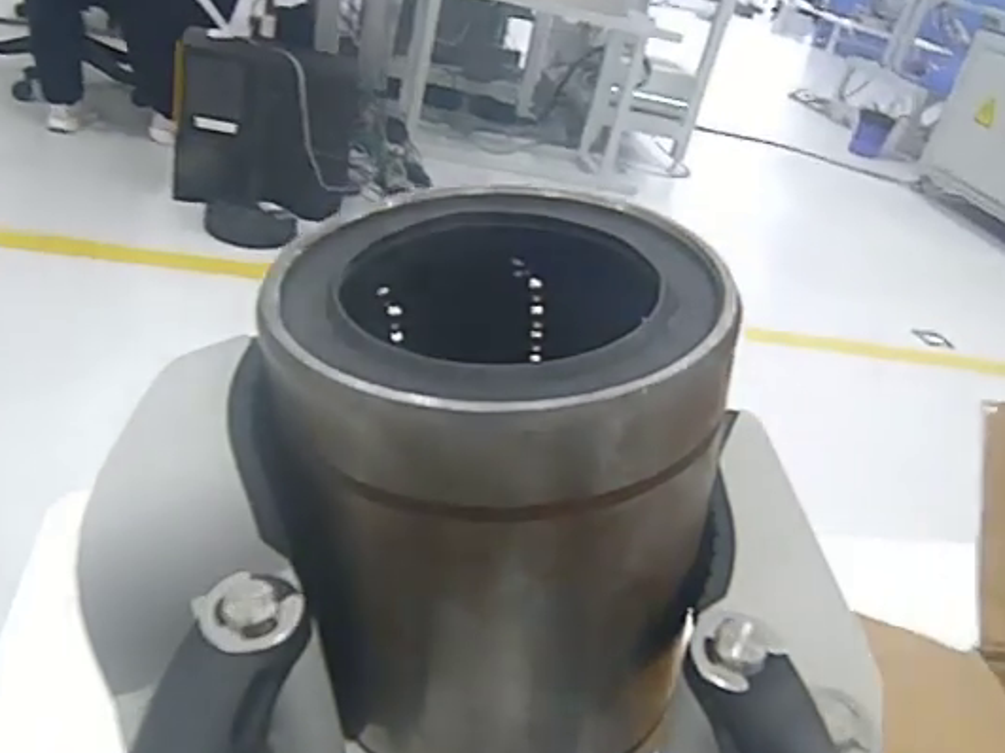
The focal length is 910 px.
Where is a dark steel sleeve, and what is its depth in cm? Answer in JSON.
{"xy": [500, 507], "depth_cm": 8.8}
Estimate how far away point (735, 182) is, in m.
4.326
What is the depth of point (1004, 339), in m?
3.358
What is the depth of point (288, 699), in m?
0.087
